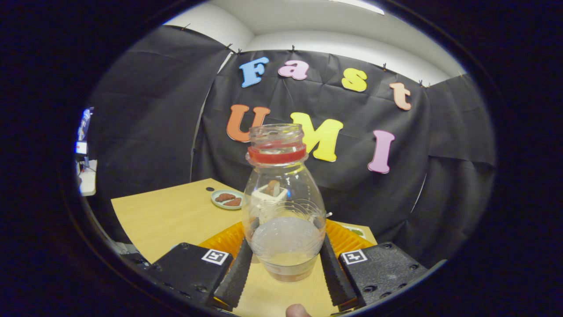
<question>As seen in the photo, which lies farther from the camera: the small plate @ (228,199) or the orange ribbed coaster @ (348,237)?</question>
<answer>The small plate, it's more distant.</answer>
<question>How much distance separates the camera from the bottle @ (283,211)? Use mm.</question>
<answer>It's roughly 82 millimetres from the lens.</answer>
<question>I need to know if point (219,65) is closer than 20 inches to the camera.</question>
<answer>no</answer>
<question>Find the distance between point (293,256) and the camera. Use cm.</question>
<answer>Close to 8.5 centimetres.</answer>
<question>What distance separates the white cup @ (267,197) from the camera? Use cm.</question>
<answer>That's 8.4 centimetres.</answer>
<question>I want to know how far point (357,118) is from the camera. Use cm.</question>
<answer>78.1 centimetres.</answer>
